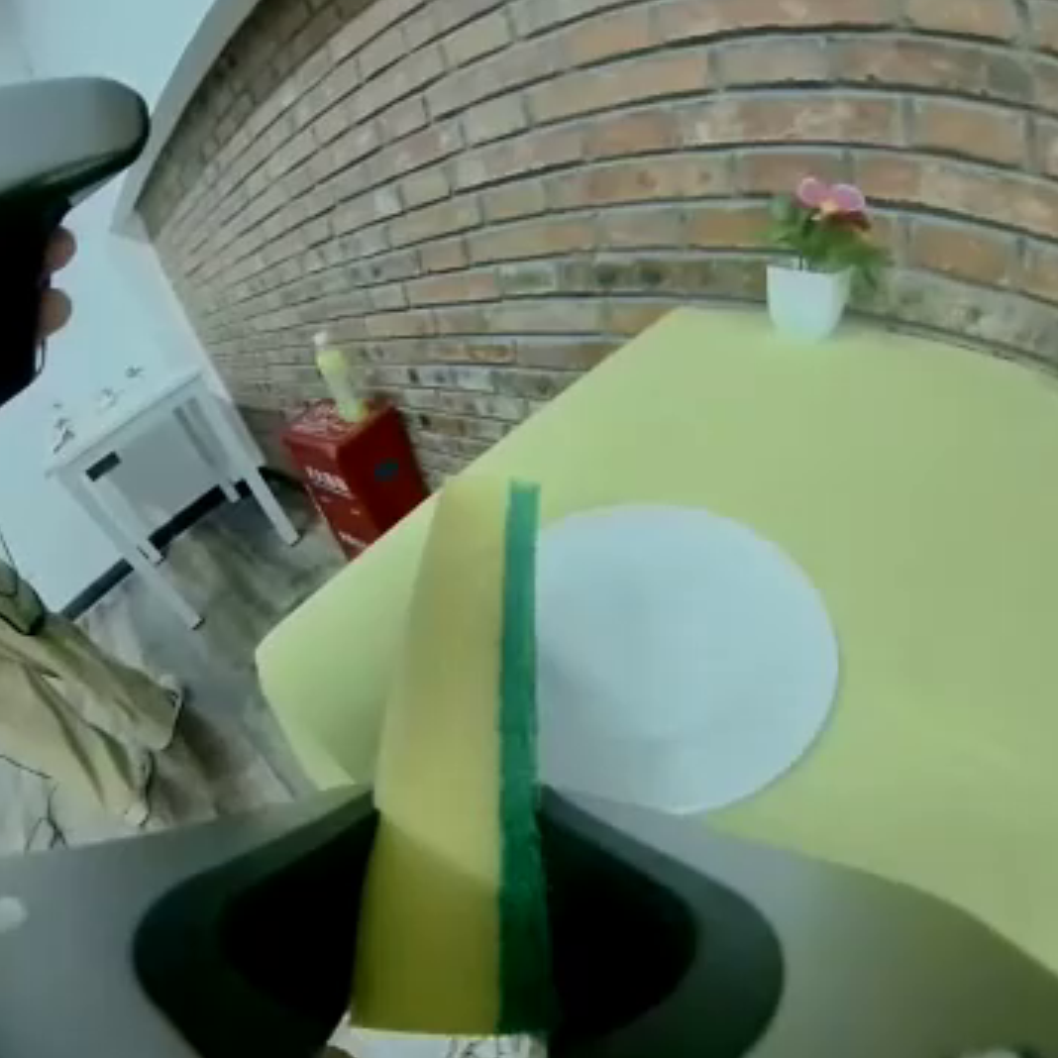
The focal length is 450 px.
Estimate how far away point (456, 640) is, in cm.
10.8
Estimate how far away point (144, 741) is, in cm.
107.5
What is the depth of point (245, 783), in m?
1.01
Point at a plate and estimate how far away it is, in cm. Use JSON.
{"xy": [685, 646], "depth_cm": 17.1}
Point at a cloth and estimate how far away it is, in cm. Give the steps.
Position in the image: (444, 702)
Edges: (378, 757), (536, 757)
Size in pixels = 536 − 378 = 158 px
True size ≈ 3.5 cm
Depth = focal length × true size / size in pixels = 450 × 3.5 / 158 = 10.0 cm
